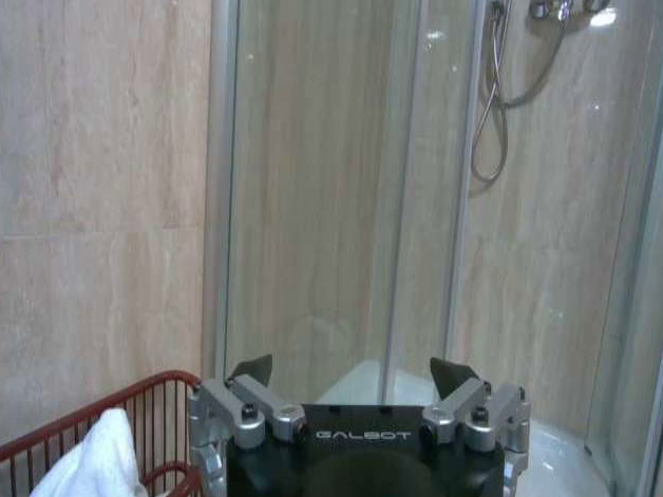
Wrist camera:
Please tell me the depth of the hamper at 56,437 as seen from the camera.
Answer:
Around 46.3 cm.
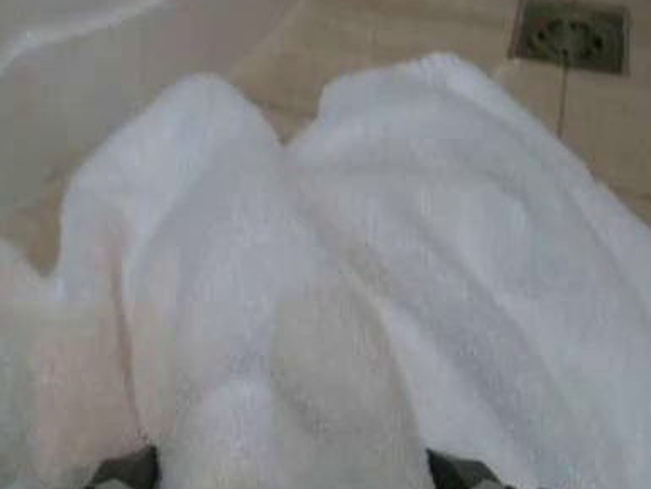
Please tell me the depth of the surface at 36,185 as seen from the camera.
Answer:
Around 43.0 cm.
